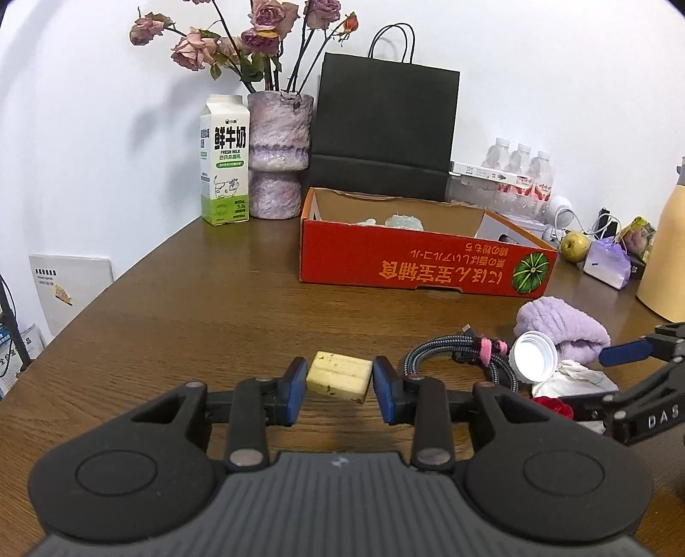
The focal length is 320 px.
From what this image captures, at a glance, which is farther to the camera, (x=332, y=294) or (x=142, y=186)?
(x=142, y=186)

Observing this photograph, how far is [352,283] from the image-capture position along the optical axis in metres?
0.355

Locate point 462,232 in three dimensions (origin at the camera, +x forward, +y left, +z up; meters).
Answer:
(0.567, -0.228, 0.100)

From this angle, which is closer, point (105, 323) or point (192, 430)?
point (192, 430)

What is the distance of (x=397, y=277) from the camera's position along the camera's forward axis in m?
0.353

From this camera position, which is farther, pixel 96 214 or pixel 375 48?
pixel 96 214

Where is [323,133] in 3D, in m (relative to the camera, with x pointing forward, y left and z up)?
(0.526, 0.030, 0.271)

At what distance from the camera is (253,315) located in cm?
28.6

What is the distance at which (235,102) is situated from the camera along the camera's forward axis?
18.92 inches

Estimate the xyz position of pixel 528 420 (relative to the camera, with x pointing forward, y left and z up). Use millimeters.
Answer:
(76, -55, -39)

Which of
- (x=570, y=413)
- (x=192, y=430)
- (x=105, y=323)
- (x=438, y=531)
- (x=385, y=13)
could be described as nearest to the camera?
(x=438, y=531)

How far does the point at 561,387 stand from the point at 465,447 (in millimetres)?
108

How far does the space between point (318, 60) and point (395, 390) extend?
674 millimetres

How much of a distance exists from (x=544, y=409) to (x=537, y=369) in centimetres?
16.2

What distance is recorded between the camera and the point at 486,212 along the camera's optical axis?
0.541 metres

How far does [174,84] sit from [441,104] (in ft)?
1.905

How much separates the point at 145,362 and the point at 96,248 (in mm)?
761

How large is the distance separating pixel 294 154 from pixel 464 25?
0.508 m

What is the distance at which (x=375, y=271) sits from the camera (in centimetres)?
34.8

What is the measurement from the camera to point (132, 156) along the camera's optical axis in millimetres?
614

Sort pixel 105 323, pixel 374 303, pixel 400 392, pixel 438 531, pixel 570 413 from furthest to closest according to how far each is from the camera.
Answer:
pixel 374 303
pixel 105 323
pixel 570 413
pixel 400 392
pixel 438 531

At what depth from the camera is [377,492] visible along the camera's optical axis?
49 mm

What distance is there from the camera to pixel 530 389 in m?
0.210
